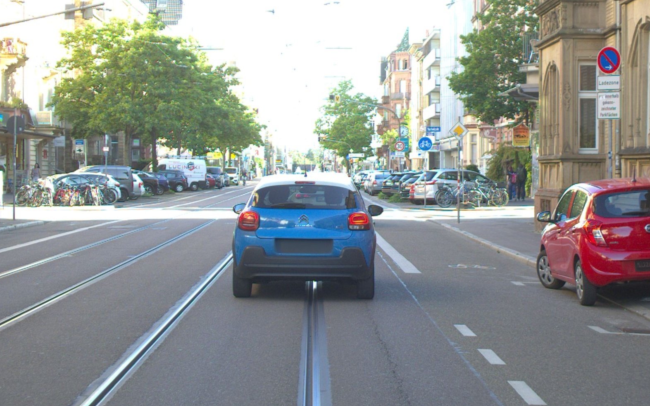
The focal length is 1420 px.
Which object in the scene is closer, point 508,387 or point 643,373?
point 508,387

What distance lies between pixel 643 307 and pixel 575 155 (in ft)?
50.7

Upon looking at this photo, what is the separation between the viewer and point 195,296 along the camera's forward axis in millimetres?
17113

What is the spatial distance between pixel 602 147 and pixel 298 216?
57.5 ft

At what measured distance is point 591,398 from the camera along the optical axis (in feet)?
32.1

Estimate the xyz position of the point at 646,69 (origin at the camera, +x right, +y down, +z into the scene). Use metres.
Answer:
(5.77, -2.38, 25.28)

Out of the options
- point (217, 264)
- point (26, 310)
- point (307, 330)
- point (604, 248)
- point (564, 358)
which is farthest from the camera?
point (217, 264)

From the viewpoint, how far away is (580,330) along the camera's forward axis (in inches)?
564

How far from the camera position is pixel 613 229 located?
1667 cm

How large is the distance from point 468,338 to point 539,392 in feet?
10.7

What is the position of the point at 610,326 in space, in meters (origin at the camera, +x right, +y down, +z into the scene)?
(3.03, 1.30, 14.97)

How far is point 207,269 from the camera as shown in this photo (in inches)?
849

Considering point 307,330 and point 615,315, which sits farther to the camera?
point 615,315

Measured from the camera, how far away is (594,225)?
1694 centimetres

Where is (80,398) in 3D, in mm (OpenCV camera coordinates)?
(-1633, 1299, 9483)

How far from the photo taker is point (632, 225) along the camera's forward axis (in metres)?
16.6

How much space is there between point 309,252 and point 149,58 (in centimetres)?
6117

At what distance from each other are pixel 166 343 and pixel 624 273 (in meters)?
6.34

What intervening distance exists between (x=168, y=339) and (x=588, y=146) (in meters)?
20.5

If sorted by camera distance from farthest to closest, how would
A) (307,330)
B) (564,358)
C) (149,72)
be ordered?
(149,72) > (307,330) > (564,358)

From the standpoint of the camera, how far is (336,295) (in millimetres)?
17314

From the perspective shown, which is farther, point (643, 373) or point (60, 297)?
point (60, 297)

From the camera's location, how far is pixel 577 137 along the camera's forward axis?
32.0 metres
